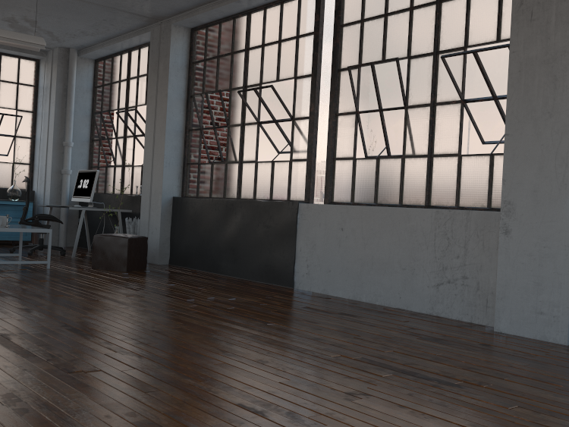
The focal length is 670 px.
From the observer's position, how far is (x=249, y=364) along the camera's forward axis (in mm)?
3470

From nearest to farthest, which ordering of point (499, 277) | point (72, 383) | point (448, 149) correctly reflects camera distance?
point (72, 383), point (499, 277), point (448, 149)

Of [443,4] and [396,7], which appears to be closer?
[443,4]

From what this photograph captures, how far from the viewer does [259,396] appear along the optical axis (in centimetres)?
290

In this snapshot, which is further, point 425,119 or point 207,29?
point 207,29

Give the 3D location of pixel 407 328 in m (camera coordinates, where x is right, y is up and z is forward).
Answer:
(0.89, -0.83, 4.91)

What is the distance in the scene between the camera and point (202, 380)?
10.2 ft

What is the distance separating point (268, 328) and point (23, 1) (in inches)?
240

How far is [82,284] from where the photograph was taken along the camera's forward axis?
6.31m

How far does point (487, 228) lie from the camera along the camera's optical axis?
17.3ft

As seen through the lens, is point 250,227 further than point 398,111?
Yes

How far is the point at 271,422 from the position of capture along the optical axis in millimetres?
2552

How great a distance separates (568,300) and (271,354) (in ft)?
7.08

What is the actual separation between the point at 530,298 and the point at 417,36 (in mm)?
2595

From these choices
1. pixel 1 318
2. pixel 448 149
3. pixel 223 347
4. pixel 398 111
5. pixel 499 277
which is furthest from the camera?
pixel 398 111

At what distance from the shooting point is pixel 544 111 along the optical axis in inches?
187

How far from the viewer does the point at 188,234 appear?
857 centimetres

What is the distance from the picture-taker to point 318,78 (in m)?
7.04

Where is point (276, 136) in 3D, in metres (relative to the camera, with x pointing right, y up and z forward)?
(-0.09, 0.89, 7.78)

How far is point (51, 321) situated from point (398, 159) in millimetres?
3362

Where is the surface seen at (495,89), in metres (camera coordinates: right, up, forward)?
(1.67, 0.99, 5.35)

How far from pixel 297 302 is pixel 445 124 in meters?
2.02

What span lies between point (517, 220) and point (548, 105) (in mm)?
834
